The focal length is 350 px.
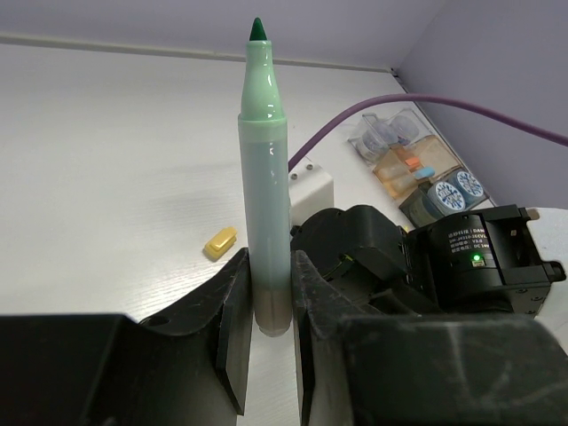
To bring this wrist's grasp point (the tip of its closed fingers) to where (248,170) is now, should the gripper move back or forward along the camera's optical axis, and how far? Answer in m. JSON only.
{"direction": "back", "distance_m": 0.054}

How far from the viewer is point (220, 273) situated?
0.360ft

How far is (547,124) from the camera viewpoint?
696 millimetres

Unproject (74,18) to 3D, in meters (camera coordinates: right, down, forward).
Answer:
(-0.332, -0.312, 0.537)

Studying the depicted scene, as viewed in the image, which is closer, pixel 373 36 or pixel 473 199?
pixel 473 199

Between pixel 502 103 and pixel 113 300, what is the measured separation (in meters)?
0.842

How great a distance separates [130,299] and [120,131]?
0.808 feet

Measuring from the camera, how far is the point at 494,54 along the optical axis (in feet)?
2.484

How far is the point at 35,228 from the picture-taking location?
37.3 centimetres

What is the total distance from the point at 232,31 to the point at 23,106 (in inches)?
15.29

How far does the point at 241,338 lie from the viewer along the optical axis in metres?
0.074

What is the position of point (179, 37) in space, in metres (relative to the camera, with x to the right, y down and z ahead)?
(-0.196, -0.331, 0.632)

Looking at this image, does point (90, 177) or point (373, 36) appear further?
point (373, 36)

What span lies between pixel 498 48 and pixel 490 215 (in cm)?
70.0

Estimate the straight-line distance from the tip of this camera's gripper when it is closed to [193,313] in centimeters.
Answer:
7.1

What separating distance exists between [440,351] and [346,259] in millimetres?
190

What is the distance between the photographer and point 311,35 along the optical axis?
0.751 m

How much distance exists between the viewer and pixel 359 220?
225 mm

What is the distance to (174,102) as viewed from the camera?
0.555m

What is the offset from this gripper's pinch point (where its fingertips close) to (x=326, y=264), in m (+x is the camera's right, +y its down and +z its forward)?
(0.031, 0.014, 0.075)

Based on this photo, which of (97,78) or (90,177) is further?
(97,78)

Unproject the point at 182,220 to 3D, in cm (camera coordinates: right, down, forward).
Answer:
(-13.4, 0.3, 44.7)

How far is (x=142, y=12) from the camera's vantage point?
0.570 metres

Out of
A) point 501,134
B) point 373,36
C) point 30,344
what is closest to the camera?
point 30,344

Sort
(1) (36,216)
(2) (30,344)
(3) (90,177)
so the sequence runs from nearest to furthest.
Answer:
(2) (30,344) → (1) (36,216) → (3) (90,177)

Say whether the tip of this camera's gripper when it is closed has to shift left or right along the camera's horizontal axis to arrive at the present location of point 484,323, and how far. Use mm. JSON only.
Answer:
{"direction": "right", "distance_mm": 26}

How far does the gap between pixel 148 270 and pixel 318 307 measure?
355 millimetres
